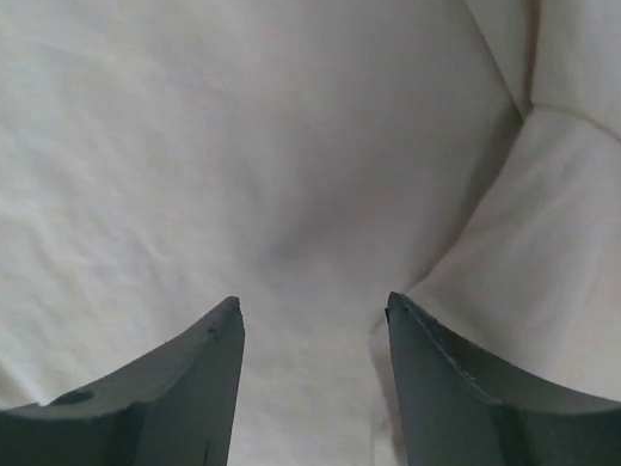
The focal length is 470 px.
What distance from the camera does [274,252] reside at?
0.17 metres

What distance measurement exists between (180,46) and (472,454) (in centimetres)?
13.3

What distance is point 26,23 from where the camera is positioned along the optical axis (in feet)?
0.47

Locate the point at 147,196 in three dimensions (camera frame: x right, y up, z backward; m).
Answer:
(-0.056, 0.013, -0.162)

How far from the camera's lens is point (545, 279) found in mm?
151

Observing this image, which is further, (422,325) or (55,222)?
(55,222)

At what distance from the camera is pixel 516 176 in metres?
0.14

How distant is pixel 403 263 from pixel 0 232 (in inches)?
5.78

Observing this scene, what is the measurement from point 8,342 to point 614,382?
24.3 centimetres

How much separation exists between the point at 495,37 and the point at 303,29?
55mm

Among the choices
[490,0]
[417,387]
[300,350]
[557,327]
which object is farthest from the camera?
[300,350]

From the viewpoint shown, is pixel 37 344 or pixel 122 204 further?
pixel 37 344

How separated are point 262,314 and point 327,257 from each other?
35mm

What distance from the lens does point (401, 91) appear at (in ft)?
0.47

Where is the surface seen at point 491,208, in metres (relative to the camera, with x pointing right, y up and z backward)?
(0.058, 0.008, -0.150)

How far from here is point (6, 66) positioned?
149mm

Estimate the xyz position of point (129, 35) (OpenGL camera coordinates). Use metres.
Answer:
(-0.055, 0.060, -0.143)

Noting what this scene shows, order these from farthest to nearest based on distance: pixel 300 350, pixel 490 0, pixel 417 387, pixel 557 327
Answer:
pixel 300 350, pixel 557 327, pixel 490 0, pixel 417 387

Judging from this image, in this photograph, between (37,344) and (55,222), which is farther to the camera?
(37,344)

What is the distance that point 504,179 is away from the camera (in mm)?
147

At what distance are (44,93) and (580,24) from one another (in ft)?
0.54

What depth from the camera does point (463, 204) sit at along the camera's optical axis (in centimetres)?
15.4

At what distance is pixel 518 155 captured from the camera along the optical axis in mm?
144
